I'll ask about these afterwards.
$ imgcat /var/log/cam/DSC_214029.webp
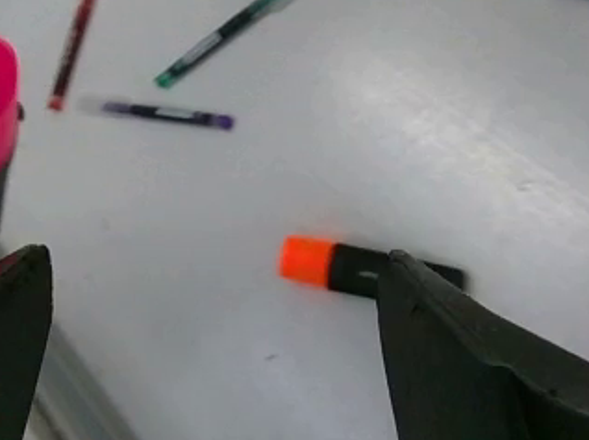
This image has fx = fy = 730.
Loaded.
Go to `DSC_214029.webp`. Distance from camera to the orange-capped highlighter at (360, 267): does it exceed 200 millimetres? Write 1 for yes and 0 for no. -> 1
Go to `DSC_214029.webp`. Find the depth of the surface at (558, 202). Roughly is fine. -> 372 millimetres
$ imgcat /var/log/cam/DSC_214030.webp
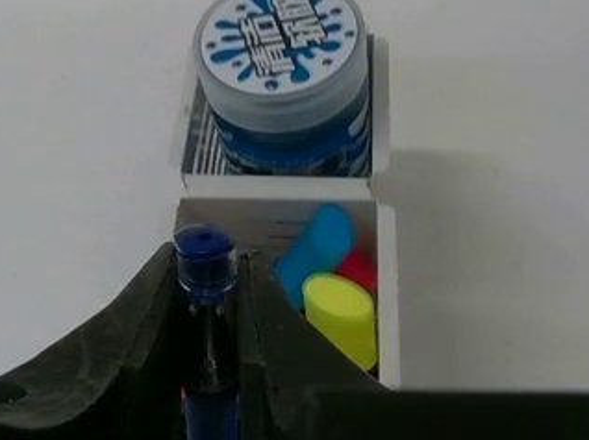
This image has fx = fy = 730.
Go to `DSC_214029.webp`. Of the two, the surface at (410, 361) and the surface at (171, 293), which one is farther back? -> the surface at (171, 293)
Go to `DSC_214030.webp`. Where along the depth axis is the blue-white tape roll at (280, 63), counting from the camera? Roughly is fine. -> 256 millimetres
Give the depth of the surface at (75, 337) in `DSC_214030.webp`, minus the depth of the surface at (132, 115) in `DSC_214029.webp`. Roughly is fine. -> -421 millimetres
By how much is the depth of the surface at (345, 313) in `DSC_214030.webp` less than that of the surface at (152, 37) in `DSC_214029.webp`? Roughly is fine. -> 274 millimetres
